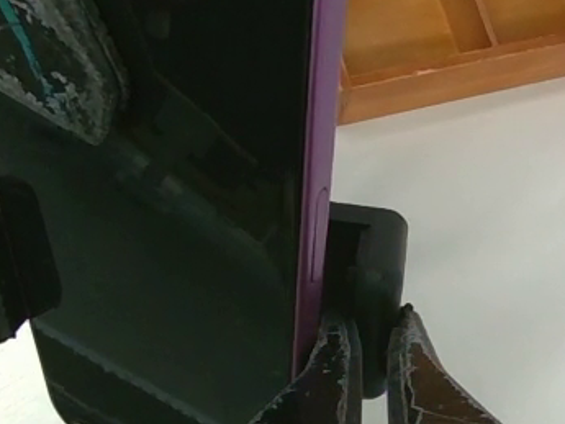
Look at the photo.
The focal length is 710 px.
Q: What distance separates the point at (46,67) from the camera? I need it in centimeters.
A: 11.2
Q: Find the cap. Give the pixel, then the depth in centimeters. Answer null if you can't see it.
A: null
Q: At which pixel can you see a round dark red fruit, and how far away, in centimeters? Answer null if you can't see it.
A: null
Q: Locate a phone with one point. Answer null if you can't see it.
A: (174,97)
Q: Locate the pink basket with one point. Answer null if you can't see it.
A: null
